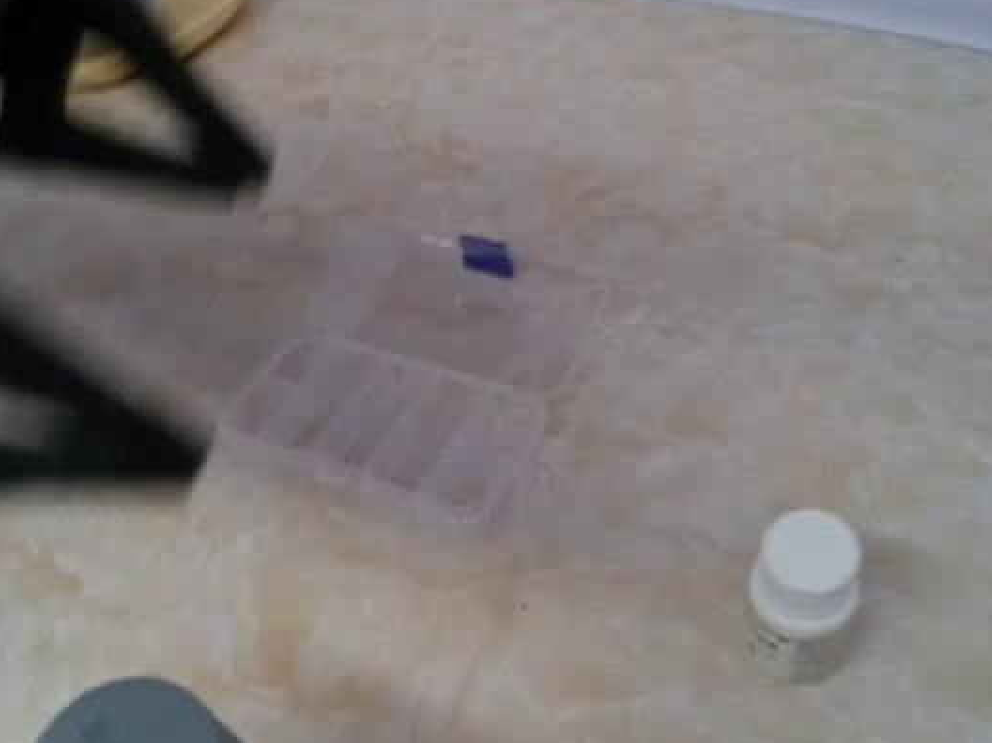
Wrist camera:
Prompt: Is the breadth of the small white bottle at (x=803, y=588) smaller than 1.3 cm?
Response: Nope.

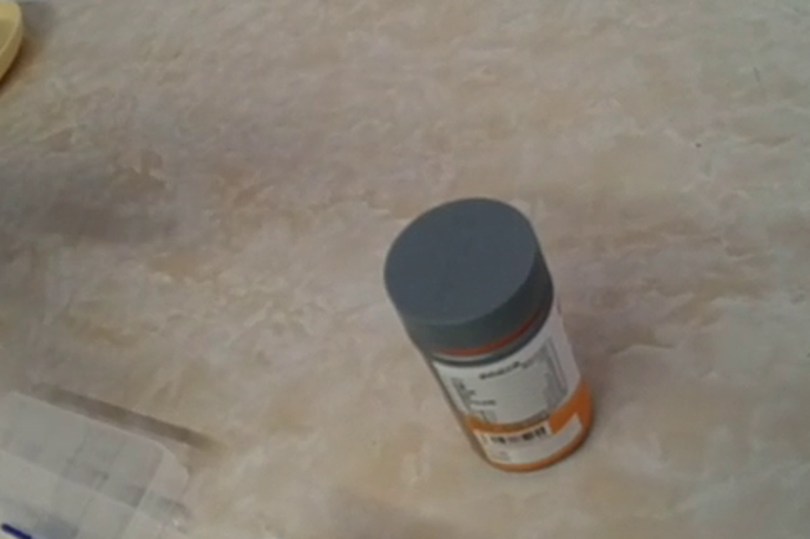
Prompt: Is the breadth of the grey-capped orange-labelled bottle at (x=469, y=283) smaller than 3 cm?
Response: Nope.

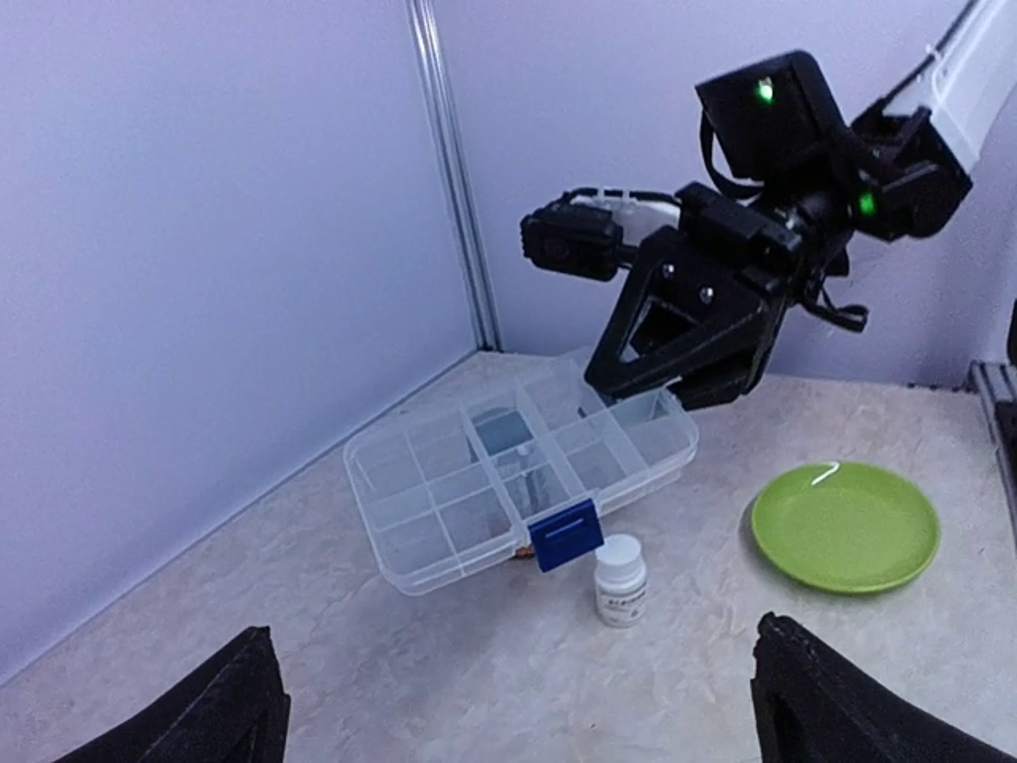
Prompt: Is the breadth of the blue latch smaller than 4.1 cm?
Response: Yep.

